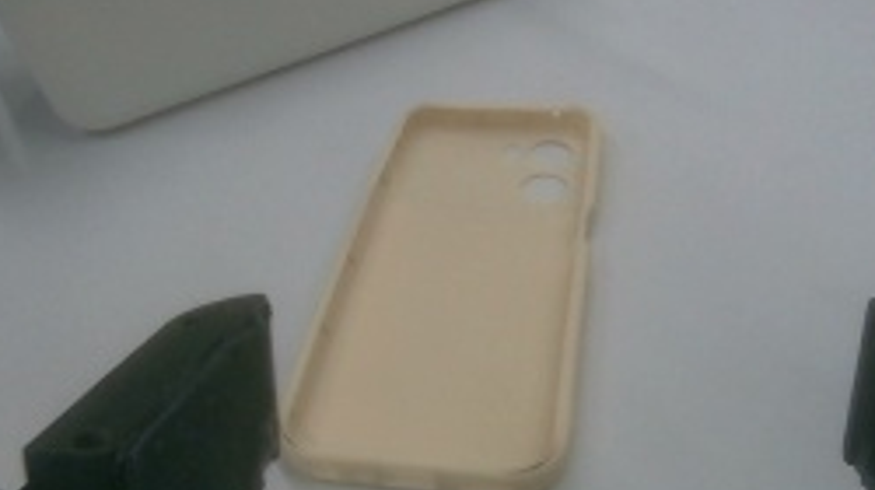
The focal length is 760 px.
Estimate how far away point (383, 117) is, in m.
0.326
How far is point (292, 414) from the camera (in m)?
0.218
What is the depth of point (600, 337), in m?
0.237
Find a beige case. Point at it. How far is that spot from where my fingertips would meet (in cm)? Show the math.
Where the fingertips would meet: at (552, 331), depth ≈ 11.2 cm
Beige case: at (435, 386), depth ≈ 22.7 cm
Forward = object depth - fingertip depth = 22.7 - 11.2 = 11.5 cm
Right of the fingertips ≈ -2.6 cm
Down from the fingertips ≈ 2.3 cm
Distance = sqrt(forward^2 + right^2 + down^2) = sqrt(11.5^2 + (-2.6)^2 + 2.3^2) = 12.0 cm
